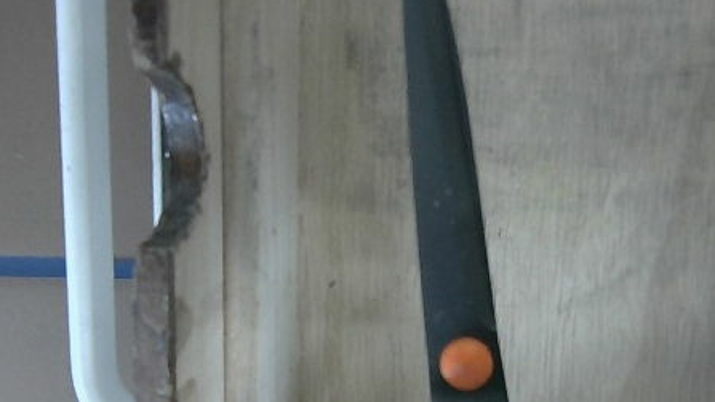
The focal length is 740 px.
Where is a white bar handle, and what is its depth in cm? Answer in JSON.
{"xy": [79, 159], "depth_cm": 19.8}
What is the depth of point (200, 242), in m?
0.18
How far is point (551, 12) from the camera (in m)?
0.21
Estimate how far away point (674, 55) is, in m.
0.21
